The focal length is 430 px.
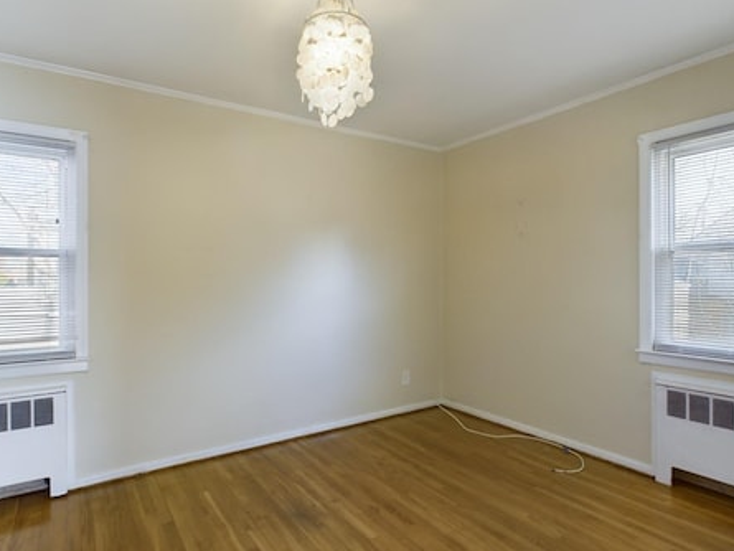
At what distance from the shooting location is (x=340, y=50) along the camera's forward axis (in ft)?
5.35

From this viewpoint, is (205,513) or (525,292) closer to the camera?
(205,513)

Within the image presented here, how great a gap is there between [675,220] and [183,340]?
3.42m

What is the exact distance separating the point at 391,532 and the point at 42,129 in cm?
312

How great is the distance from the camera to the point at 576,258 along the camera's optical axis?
11.4ft

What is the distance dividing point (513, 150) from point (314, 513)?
10.6 feet

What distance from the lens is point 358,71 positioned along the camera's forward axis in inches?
66.9

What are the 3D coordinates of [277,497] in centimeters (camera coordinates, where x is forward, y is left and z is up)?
(265, 56, -135)

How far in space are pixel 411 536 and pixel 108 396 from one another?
2.06m

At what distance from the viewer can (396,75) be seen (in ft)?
9.40

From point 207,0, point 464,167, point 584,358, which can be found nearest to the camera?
point 207,0

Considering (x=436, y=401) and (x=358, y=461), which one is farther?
(x=436, y=401)

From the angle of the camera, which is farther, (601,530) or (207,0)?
(601,530)

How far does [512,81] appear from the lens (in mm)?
3057

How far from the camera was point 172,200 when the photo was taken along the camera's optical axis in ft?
9.75

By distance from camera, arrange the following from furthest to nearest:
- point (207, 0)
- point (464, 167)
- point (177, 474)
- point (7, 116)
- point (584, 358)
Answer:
point (464, 167) → point (584, 358) → point (177, 474) → point (7, 116) → point (207, 0)

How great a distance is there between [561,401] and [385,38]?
2.97m

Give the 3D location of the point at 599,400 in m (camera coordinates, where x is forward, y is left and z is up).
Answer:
(3.35, -1.68, -0.90)

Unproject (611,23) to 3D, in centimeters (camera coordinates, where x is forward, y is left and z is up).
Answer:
(238, -129, 135)

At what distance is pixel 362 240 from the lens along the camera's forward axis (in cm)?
399

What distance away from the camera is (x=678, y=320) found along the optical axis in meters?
2.99

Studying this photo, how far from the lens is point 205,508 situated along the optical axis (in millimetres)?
2481

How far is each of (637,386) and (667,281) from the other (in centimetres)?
74
